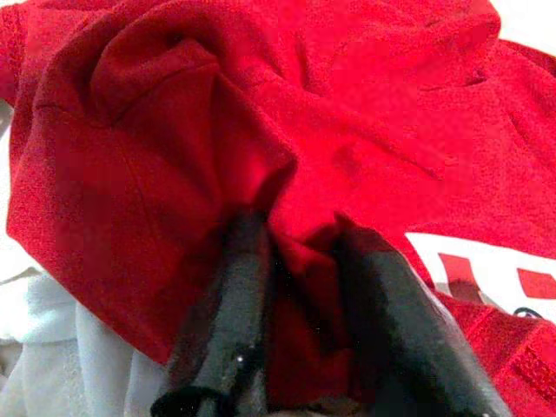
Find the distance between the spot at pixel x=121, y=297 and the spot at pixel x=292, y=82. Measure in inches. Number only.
2.9
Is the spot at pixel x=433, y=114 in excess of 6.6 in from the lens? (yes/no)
No.
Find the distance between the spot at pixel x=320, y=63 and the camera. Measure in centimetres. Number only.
10.7
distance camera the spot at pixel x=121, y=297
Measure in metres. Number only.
0.080
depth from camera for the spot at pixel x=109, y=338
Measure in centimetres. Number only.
8.6
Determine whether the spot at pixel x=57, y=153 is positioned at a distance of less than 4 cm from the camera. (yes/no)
No.
